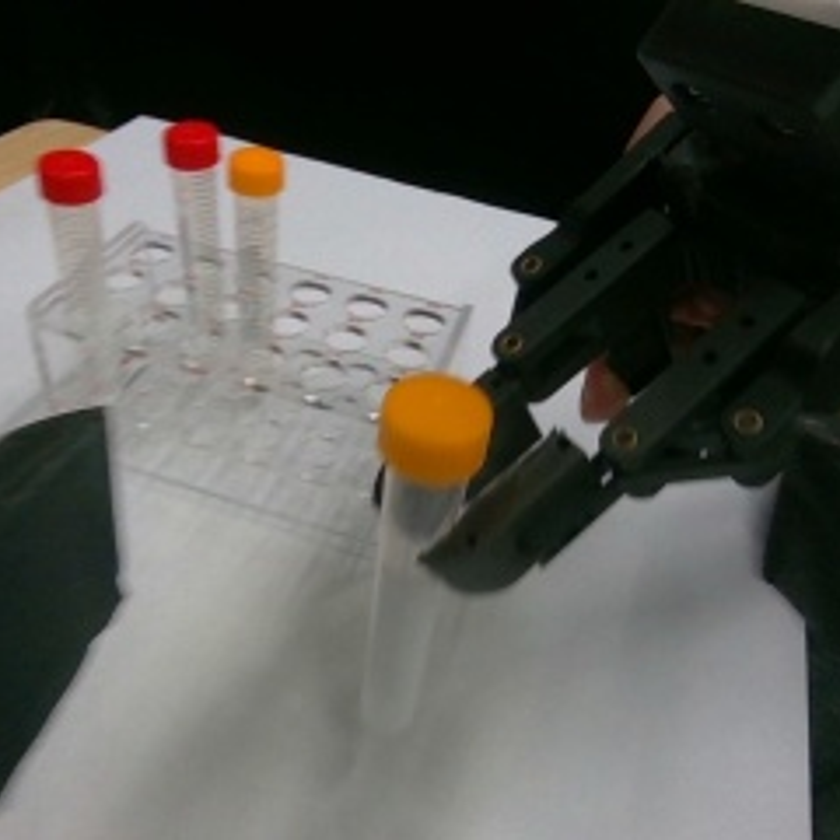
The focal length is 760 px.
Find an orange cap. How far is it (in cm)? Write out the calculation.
Position in the image: (435, 407)
Edge pixels: (383, 416), (489, 442)
Span in the image = √((489 − 383)² + (442 − 416)²) = 109 px
Real span ≈ 1.9 cm
Depth = focal length × real span ÷ span in the image = 760 × 1.9 ÷ 109 = 13.2 cm
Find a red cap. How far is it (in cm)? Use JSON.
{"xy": [68, 169], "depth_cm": 24.7}
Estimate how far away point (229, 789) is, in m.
0.227
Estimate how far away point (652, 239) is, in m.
0.174
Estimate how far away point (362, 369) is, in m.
0.278
